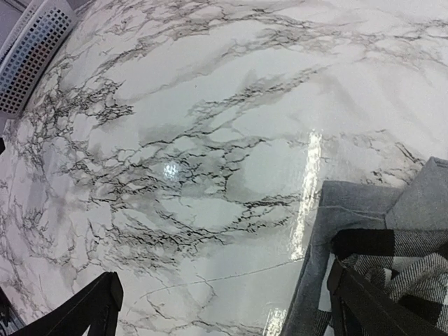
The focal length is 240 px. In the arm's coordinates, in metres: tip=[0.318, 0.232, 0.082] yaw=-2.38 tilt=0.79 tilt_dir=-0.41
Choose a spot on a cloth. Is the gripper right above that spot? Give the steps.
Cloth: pixel (348, 206)
Spot straight below the gripper: (260, 262)
Error right in the picture ≈ 0.063 m
Error up in the picture ≈ 0.035 m
Picture right, in the arm's axes = (cos(yaw), sin(yaw)) = (cos(-2.38), sin(-2.38)) = (-0.724, -0.690)
Picture up, in the arm's axes = (-sin(yaw), cos(yaw)) = (0.690, -0.724)
Move = error right * picture right + error up * picture up = 0.063 * (-0.724, -0.690) + 0.035 * (0.690, -0.724) = (-0.021, -0.069) m
Target = tip + move = (0.318, 0.232) + (-0.021, -0.069) = (0.297, 0.163) m
Length of the move = sqrt((-0.021)^2 + (-0.069)^2) = 0.072 m
Lined up (within 0.02 m)? 0.072 >= 0.02, so no
